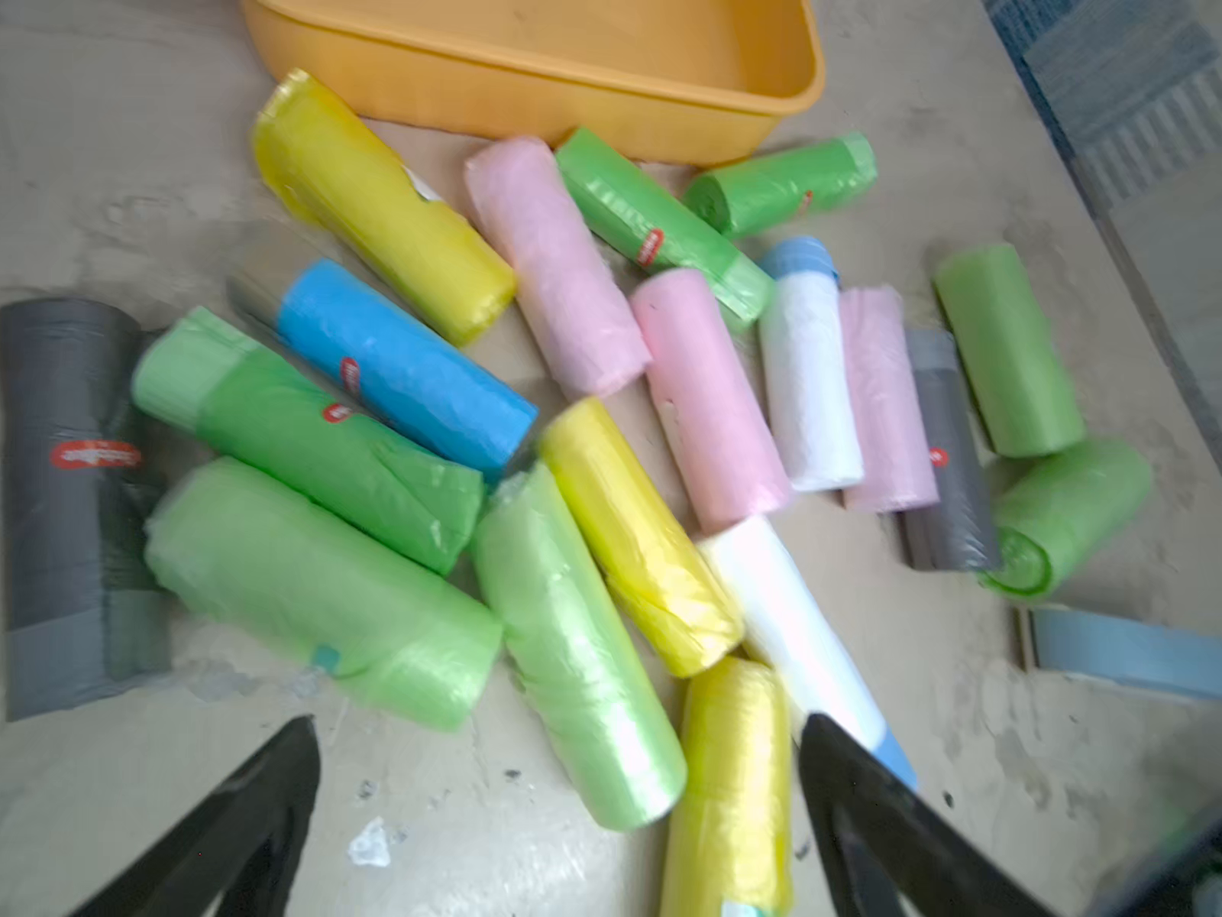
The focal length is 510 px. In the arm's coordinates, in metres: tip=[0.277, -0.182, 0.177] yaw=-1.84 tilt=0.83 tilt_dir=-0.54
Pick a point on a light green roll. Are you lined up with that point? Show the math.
Light green roll: at (567, 636)
Going straight down, the gripper lands at: (478, 680)
Gap right in the picture ≈ 0.036 m
Gap up in the picture ≈ 0.015 m
Picture right, in the arm's axes = (cos(yaw), sin(yaw)) = (cos(-1.84), sin(-1.84)) = (-0.266, -0.964)
Picture up, in the arm's axes = (-sin(yaw), cos(yaw)) = (0.964, -0.266)
Move = gap right * picture right + gap up * picture up = 0.036 * (-0.266, -0.964) + 0.015 * (0.964, -0.266) = (0.005, -0.039) m
Target = tip + move = (0.277, -0.182) + (0.005, -0.039) = (0.282, -0.221) m
Distance to move = sqrt(0.005^2 + (-0.039)^2) = 0.039 m
Lined up (within 0.02 m)? 0.039 >= 0.02, so no
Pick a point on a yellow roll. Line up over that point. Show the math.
Yellow roll: at (726, 778)
Going straight down, the gripper lands at: (478, 680)
Gap right in the picture ≈ 0.111 m
Gap up in the picture ≈ -0.041 m
Picture right, in the arm's axes = (cos(yaw), sin(yaw)) = (cos(-1.84), sin(-1.84)) = (-0.266, -0.964)
Picture up, in the arm's axes = (-sin(yaw), cos(yaw)) = (0.964, -0.266)
Move = gap right * picture right + gap up * picture up = 0.111 * (-0.266, -0.964) + (-0.041) * (0.964, -0.266) = (-0.069, -0.096) m
Target = tip + move = (0.277, -0.182) + (-0.069, -0.096) = (0.208, -0.278) m
Distance to move = sqrt((-0.069)^2 + (-0.096)^2) = 0.118 m
Lined up before the move (within 0.02 m)? 0.118 >= 0.02, so no
